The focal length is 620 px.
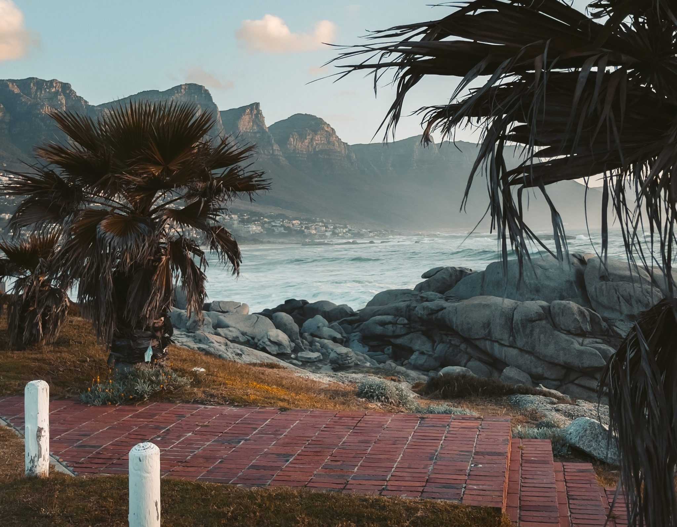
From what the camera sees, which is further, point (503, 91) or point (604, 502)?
point (604, 502)

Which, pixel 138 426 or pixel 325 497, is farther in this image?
pixel 138 426

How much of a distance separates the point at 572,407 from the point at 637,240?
9441 millimetres

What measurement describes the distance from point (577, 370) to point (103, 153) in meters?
14.3

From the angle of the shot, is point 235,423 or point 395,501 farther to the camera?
point 235,423

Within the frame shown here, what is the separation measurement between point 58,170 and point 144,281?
1850mm

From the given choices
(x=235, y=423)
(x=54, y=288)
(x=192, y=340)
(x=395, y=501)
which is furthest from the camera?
(x=192, y=340)

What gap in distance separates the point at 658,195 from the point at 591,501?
3.57 metres

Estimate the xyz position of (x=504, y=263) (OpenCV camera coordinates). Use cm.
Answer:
(64, 0, 239)

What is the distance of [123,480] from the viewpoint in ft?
15.2

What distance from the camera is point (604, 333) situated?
18000 millimetres

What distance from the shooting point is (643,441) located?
2.41 meters

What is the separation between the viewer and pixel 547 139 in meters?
2.35

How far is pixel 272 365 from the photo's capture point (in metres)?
15.0

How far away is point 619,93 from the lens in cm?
221

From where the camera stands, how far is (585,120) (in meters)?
2.29

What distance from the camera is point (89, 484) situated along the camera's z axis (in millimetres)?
4539

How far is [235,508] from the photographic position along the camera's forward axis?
4.19 metres

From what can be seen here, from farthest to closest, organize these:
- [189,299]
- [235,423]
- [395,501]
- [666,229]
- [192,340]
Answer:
[192,340]
[189,299]
[235,423]
[395,501]
[666,229]

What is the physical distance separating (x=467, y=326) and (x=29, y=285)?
1348 cm

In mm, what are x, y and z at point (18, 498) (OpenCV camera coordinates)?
(-2205, 1618, 4258)

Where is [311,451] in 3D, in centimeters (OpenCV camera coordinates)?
(-24, 166, 548)

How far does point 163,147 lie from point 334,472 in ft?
14.0
